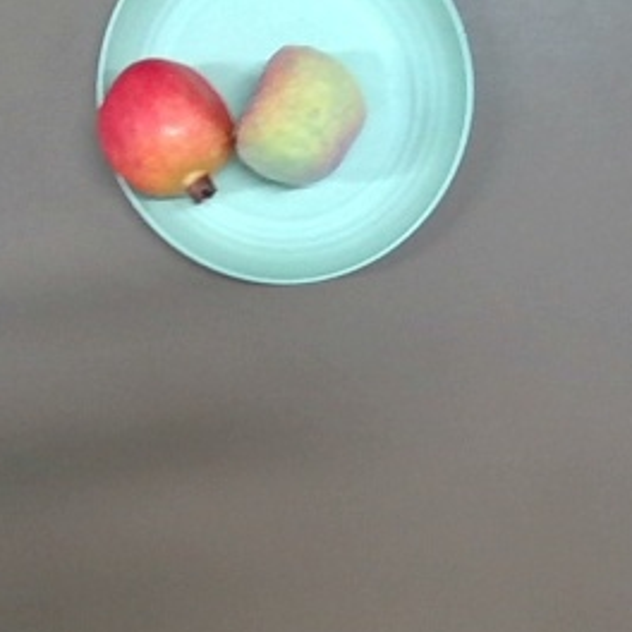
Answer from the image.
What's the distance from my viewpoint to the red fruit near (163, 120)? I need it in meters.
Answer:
0.50 meters.
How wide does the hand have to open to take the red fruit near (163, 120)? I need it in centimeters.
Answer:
8 centimeters.
